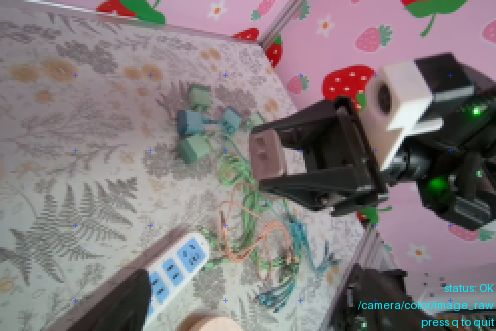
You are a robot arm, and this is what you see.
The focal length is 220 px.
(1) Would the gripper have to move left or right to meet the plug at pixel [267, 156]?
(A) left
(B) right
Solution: (B) right
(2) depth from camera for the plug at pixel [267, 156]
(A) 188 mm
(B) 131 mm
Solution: (A) 188 mm
